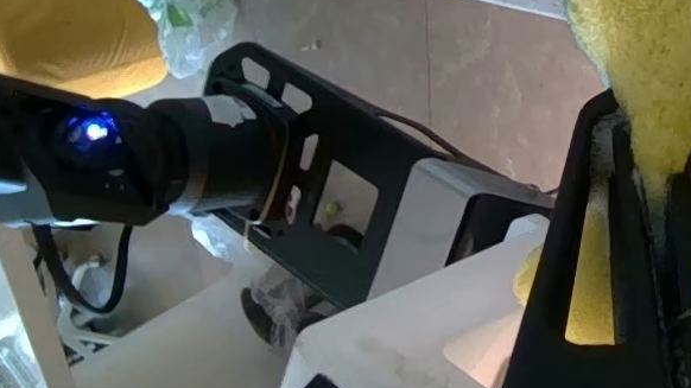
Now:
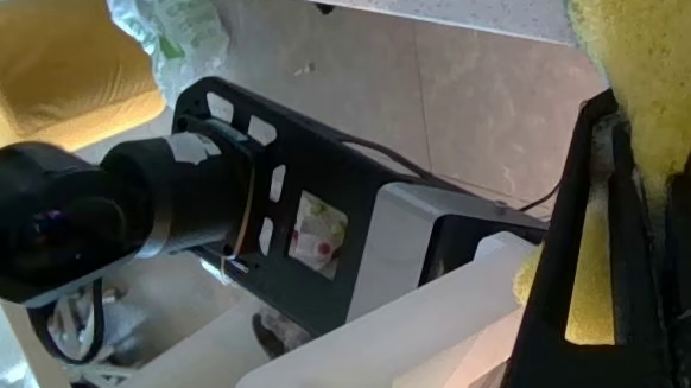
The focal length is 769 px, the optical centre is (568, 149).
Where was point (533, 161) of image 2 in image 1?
[537, 155]
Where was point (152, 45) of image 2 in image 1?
[159, 12]
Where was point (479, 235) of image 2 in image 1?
[511, 216]
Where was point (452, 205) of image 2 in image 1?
[486, 185]
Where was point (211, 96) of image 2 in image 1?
[247, 61]
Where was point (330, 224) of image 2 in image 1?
[360, 197]
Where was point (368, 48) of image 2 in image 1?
[378, 30]
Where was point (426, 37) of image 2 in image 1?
[438, 23]
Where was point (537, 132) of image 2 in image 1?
[542, 125]
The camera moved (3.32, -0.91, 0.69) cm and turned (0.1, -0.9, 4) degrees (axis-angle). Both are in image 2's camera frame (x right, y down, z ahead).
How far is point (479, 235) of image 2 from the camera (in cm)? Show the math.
In image 1: (511, 216)
Lens distortion: small
With the camera's turn undone = (511, 216) rotated by (-0.1, 0.9, -4) degrees = (528, 221)
Disparity in x = 528 − 479 = 49 px
Pixels from centre = 528 − 568 = -40 px
Depth = (focal length × move right − pixels from centre × move ahead) ÷ disparity = (769 × 3.32 − (-40) × 0.69) ÷ 49 = (2553.08 − (-27.6)) ÷ 49 = 2580.68 ÷ 49 = 52.7 cm
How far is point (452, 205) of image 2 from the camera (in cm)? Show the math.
In image 1: (486, 185)
Lens distortion: small
With the camera's turn undone = (486, 185) rotated by (-0.1, 0.9, -4) degrees = (501, 191)
Disparity in x = 501 − 452 = 49 px
Pixels from centre = 501 − 568 = -67 px
Depth = (focal length × move right − pixels from centre × move ahead) ÷ disparity = (769 × 3.32 − (-67) × 0.69) ÷ 49 = (2553.08 − (-46.23)) ÷ 49 = 2599.31 ÷ 49 = 53.0 cm
